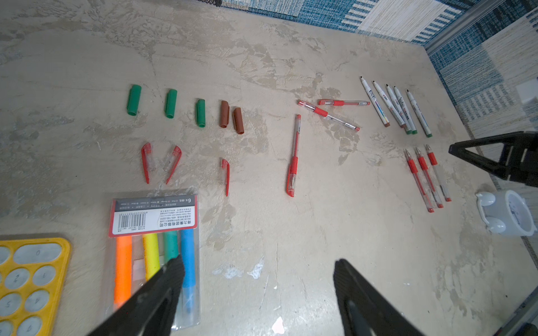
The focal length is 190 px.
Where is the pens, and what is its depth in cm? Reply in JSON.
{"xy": [418, 113], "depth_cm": 49.8}
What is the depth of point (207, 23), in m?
0.361
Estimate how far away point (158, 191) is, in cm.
24.5
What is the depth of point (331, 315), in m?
0.270
